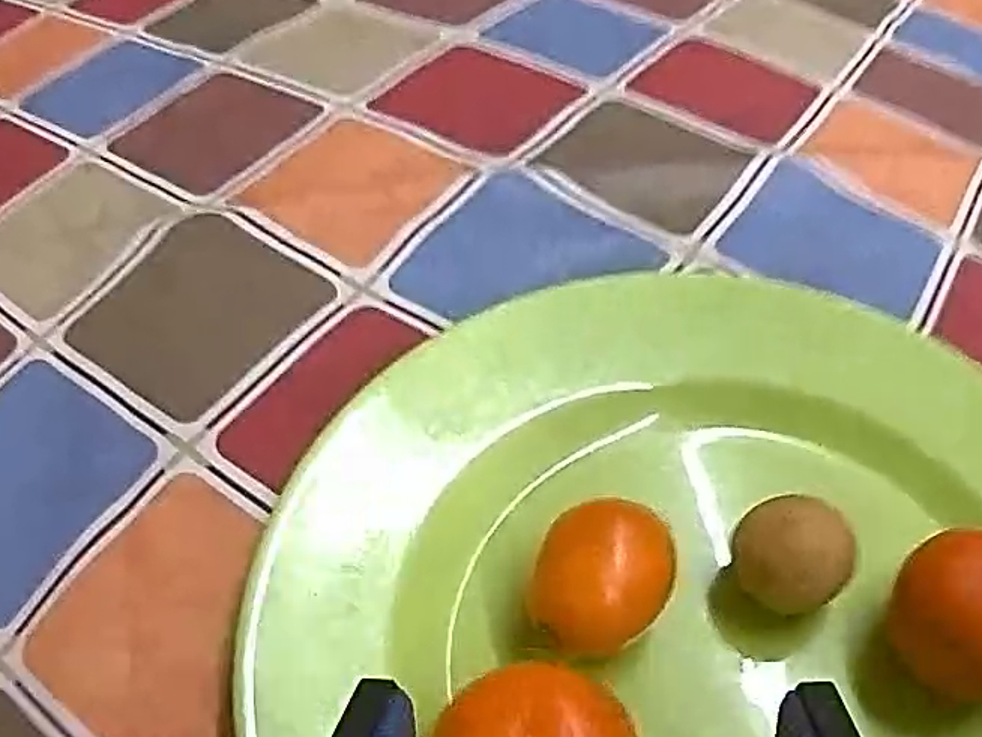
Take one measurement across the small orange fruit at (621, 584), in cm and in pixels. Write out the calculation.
True size: about 2.9 cm
Edge pixels: (538, 557), (667, 600)
Apparent size = sqrt((667 - 538)^2 + (600 - 557)^2) = 136 px
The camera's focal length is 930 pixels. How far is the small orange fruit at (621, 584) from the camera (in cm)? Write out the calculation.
Distance from the camera = focal length * true size / apparent size = 930 * 2.9 / 136 = 19.8 cm
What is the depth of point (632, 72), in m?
0.362
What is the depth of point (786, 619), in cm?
21.1
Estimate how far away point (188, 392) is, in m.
0.240
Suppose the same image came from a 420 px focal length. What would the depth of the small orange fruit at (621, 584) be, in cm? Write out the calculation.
Distance from the camera = focal length * true size / apparent size = 420 * 2.9 / 136 = 9.0 cm
